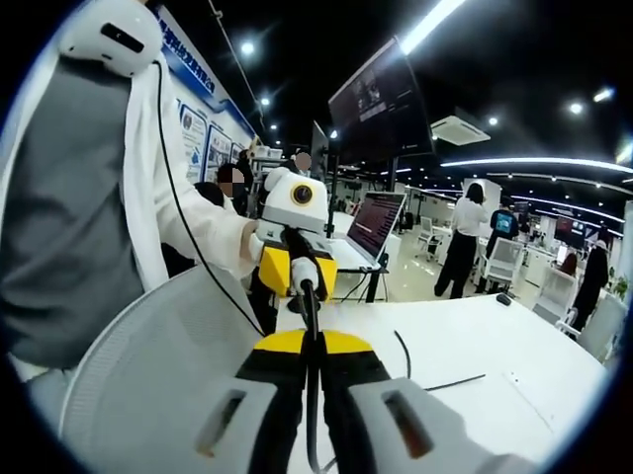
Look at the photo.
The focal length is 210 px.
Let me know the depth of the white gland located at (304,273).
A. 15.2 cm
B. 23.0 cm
A

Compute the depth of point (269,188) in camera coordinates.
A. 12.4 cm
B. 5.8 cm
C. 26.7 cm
C

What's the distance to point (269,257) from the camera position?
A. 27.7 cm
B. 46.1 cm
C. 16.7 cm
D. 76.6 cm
C

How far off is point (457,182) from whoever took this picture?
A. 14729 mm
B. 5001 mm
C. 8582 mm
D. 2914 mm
B

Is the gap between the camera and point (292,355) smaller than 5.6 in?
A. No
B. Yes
B

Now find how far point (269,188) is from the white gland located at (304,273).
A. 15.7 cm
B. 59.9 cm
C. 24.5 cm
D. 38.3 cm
A

